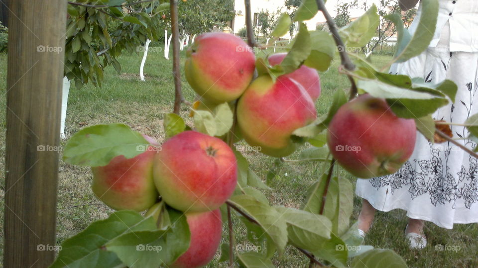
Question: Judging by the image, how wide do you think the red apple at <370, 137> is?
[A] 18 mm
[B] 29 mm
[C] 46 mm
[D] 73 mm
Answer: [D] 73 mm

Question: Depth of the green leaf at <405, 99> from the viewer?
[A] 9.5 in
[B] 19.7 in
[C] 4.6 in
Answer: [B] 19.7 in

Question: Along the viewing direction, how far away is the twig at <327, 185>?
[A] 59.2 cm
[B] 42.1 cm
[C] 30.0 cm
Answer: [A] 59.2 cm

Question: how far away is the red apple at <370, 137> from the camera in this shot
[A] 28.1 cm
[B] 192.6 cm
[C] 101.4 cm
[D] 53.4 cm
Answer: [D] 53.4 cm

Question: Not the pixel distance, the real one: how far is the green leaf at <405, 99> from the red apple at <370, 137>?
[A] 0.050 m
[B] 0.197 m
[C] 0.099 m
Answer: [A] 0.050 m

